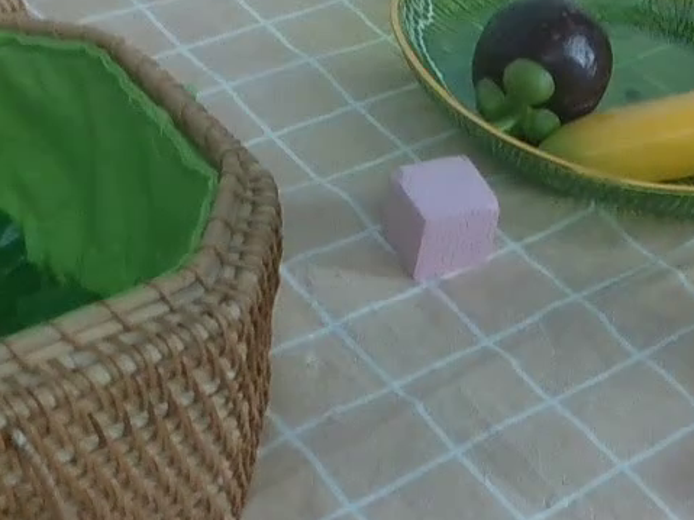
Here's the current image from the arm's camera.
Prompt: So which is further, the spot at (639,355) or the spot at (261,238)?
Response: the spot at (639,355)

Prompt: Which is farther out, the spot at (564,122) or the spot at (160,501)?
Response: the spot at (564,122)

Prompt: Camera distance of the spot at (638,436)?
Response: approximately 0.50 m

